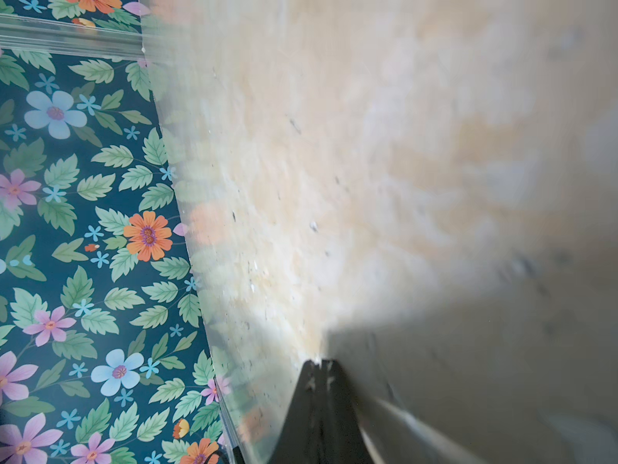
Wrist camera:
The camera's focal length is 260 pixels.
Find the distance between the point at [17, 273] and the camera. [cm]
Looks like 50.4 cm.
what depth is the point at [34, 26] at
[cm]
It's roughly 46.5 cm from the lens.
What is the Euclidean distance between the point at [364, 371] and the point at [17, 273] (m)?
Around 0.712 m, point to point.
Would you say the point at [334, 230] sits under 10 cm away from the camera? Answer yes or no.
yes
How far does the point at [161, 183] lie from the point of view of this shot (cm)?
Approximately 60.6 cm.
